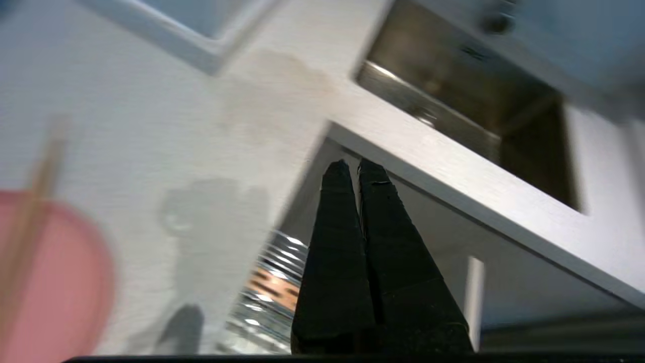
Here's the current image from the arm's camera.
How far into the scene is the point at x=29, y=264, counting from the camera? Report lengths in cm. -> The camera is 29.3 centimetres from the point at x=29, y=264.
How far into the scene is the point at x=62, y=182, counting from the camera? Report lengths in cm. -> The camera is 33.3 centimetres from the point at x=62, y=182.
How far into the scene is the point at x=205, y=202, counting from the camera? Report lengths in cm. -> The camera is 37.3 centimetres from the point at x=205, y=202.
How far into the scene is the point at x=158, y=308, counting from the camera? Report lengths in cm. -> The camera is 31.1 centimetres from the point at x=158, y=308.
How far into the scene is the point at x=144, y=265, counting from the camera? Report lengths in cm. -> The camera is 32.3 centimetres from the point at x=144, y=265.
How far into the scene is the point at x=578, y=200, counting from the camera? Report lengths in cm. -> The camera is 60.9 centimetres from the point at x=578, y=200.
